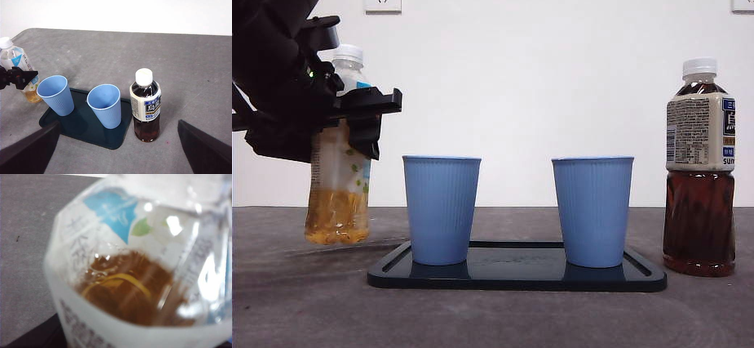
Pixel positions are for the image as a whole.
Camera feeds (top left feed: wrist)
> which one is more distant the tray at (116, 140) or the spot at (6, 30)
The spot at (6, 30).
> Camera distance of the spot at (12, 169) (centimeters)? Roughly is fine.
8 cm.
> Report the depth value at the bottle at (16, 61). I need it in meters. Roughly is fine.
0.45 m.
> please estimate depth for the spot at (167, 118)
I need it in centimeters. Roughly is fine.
45 cm.
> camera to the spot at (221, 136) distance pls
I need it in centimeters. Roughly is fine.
40 cm.
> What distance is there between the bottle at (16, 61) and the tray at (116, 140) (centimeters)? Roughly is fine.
34 cm.
